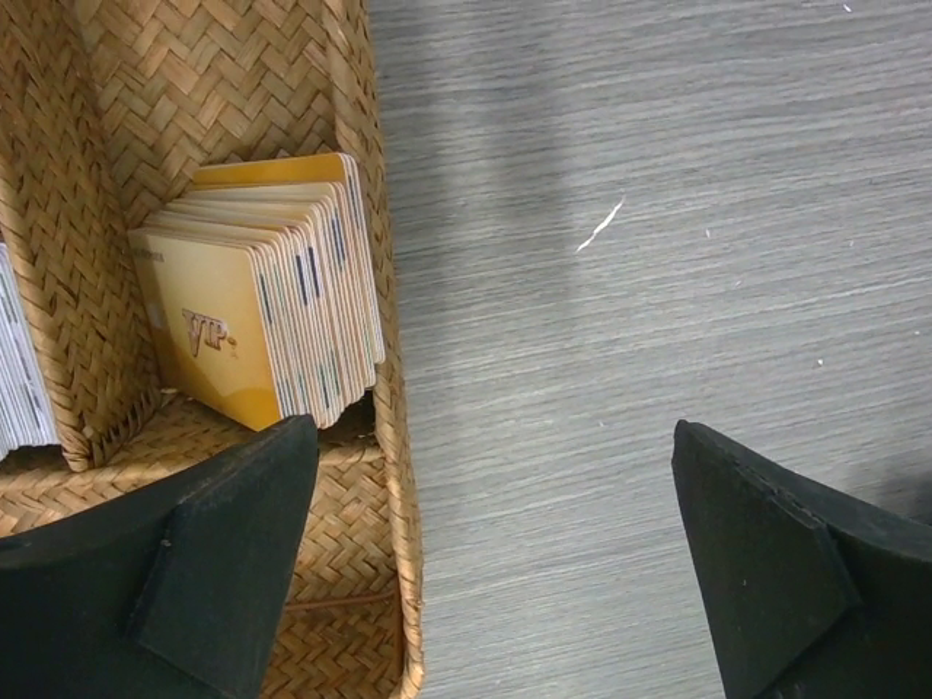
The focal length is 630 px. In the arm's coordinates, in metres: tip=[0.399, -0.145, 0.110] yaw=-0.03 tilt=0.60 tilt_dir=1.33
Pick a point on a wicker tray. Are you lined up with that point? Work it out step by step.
Wicker tray: pixel (64, 101)
Where the gripper would land if it went straight down: (459, 330)
Offset right in the picture ≈ -0.111 m
Offset up in the picture ≈ 0.078 m
Picture right, in the arm's axes = (cos(yaw), sin(yaw)) = (cos(-0.03), sin(-0.03)) = (1.000, -0.030)
Picture up, in the arm's axes = (-sin(yaw), cos(yaw)) = (0.030, 1.000)
Move = offset right × picture right + offset up × picture up = -0.111 × (1.000, -0.030) + 0.078 × (0.030, 1.000) = (-0.109, 0.081) m
New position = tip + move = (0.399, -0.145) + (-0.109, 0.081) = (0.290, -0.064) m
Length of the move = √((-0.109)² + 0.081²) = 0.136 m
Lined up (within 0.02 m)? 0.136 ≥ 0.02, so no
